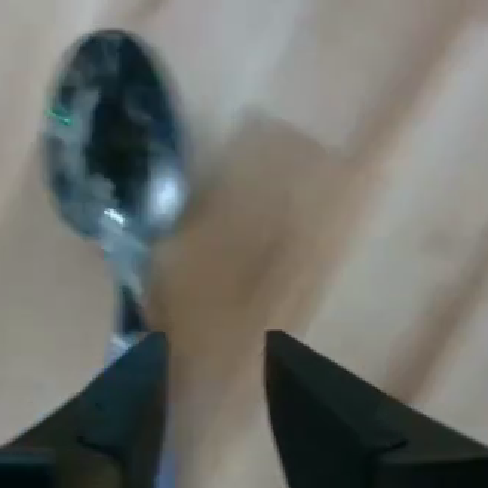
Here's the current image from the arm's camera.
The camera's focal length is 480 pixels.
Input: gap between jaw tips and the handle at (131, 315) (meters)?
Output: About 0.03 m.
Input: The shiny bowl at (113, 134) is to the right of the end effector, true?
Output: No.
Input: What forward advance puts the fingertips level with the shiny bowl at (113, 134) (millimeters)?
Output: About 12 mm.
